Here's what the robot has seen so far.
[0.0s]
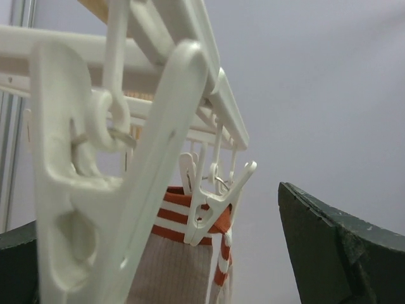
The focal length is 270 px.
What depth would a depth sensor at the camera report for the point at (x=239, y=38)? 24.1 in
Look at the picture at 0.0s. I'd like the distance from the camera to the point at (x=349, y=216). 3.7 in
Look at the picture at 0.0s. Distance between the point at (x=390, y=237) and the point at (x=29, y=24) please 28.0 in
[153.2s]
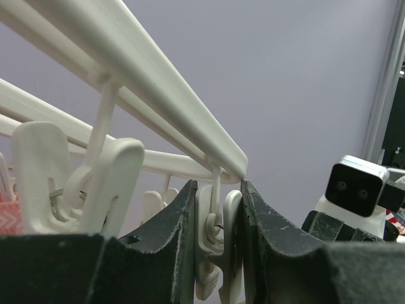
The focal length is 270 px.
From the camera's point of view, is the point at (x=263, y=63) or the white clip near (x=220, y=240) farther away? The point at (x=263, y=63)
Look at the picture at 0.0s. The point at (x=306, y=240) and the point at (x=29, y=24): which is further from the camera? The point at (x=29, y=24)
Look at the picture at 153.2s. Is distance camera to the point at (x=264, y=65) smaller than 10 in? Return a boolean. False
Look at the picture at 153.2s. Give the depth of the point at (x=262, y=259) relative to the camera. 2.6 in
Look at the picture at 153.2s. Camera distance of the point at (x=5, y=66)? 18.5 in
